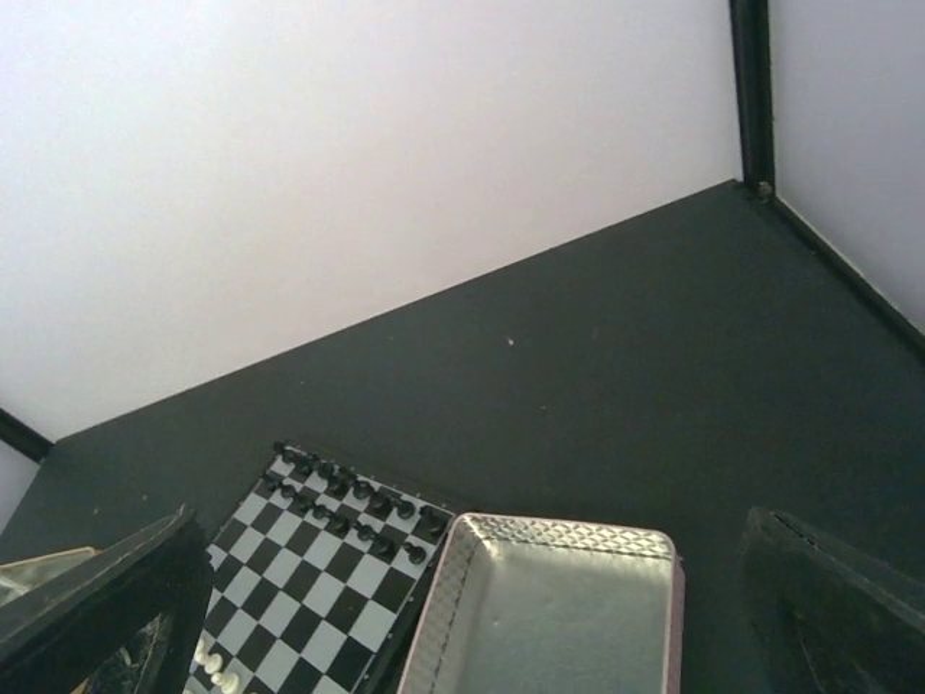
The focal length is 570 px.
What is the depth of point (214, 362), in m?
0.866
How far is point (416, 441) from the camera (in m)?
0.602
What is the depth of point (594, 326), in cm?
61.6
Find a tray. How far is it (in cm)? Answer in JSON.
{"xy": [541, 606], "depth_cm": 42.8}
